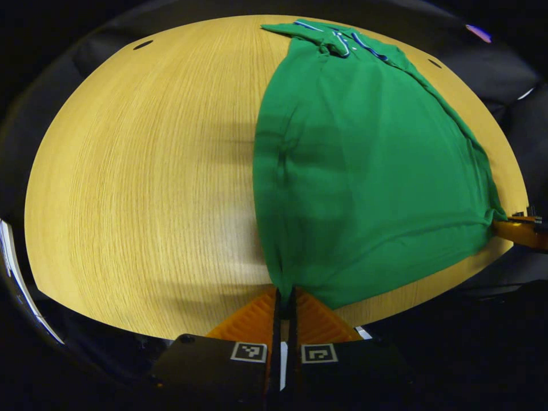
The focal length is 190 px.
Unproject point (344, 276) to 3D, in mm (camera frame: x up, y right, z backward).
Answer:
(-69, 60, -138)

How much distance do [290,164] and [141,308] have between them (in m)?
0.203

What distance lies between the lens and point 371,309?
135mm

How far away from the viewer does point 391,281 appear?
0.437 feet

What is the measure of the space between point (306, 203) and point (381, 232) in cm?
7.4

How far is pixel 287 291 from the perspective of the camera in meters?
0.132

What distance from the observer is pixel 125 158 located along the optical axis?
13.2 cm

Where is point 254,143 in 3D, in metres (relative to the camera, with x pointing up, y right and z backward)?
(0.059, -0.016, -0.146)

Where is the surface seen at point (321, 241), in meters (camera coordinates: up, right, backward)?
(-0.032, 0.038, -0.140)

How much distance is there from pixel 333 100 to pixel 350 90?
0.125 ft

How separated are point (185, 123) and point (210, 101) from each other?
0.038m

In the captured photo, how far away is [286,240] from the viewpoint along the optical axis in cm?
13.9

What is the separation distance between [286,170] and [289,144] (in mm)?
29

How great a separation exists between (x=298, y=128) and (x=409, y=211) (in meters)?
0.139

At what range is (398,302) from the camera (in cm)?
13.6

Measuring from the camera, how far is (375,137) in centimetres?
15.3

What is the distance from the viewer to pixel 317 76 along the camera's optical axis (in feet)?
0.535

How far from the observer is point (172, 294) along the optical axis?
0.117 m
